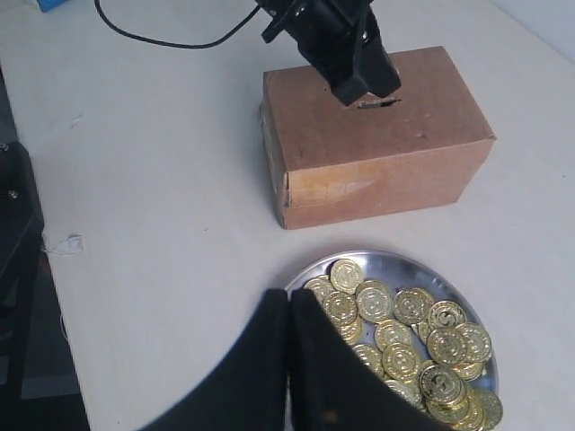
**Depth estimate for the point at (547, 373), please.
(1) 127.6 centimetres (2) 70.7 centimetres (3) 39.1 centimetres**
3

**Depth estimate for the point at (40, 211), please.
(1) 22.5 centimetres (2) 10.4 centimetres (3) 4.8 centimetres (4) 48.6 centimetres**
4

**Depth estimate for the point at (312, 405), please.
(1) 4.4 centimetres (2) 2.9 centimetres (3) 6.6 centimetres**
3

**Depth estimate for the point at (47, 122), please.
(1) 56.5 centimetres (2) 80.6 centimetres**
1

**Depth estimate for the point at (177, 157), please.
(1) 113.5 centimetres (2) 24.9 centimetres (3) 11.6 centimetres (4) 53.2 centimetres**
4

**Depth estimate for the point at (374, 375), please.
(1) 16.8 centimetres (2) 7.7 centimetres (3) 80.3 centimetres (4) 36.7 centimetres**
2

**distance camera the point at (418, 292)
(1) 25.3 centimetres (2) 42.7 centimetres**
2

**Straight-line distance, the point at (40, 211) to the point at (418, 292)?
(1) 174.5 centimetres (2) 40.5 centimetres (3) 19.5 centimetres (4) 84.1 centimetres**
2

